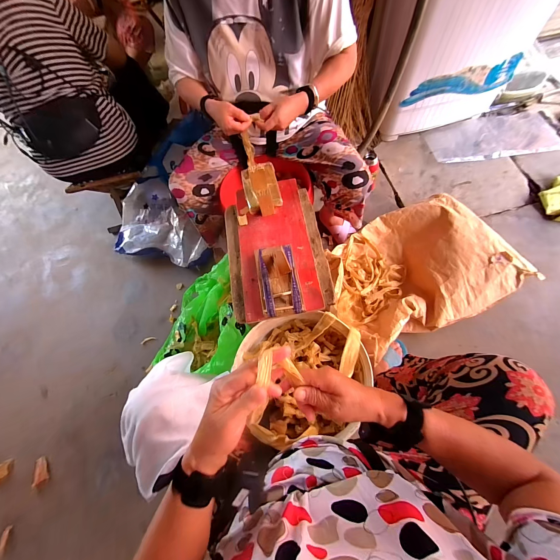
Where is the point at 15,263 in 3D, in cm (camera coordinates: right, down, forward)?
(-128.9, -8.0, 122.3)

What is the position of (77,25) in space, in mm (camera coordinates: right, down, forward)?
(-654, -823, 811)

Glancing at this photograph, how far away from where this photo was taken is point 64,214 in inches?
52.52

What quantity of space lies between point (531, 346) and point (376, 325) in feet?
1.697

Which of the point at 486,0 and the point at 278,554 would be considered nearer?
the point at 278,554

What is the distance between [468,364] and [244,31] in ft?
2.964

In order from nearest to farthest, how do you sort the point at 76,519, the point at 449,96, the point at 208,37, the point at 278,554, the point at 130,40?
the point at 278,554 → the point at 208,37 → the point at 76,519 → the point at 449,96 → the point at 130,40

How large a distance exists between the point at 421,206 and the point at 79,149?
1.269 meters

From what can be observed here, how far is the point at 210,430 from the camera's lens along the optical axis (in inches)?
11.28

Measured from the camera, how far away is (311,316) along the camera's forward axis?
0.644 metres

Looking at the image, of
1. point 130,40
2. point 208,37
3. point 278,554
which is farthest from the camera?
point 130,40

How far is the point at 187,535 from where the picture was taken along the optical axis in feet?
0.962

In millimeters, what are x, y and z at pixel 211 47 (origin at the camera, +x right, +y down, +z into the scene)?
(-177, -595, 643)

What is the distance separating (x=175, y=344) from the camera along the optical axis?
0.896m

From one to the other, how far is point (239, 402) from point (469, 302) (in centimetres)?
85.5

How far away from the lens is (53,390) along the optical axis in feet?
3.060

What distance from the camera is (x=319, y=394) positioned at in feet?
1.108

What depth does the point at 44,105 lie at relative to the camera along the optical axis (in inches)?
31.72

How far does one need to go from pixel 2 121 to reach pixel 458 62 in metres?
1.603

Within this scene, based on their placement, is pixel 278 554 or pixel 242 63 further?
pixel 242 63

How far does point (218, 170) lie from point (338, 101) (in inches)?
25.87

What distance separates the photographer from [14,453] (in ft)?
2.767

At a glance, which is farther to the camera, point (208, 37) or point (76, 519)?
point (76, 519)
